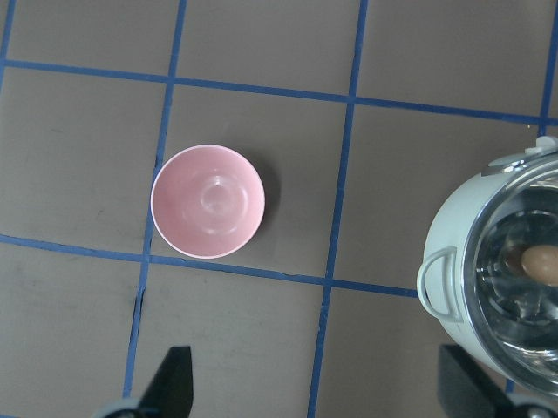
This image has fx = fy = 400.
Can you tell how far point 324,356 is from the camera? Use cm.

52

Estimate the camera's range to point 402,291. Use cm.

51

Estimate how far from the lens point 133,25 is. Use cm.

55

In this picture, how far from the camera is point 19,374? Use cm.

54

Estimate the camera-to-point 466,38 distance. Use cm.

52

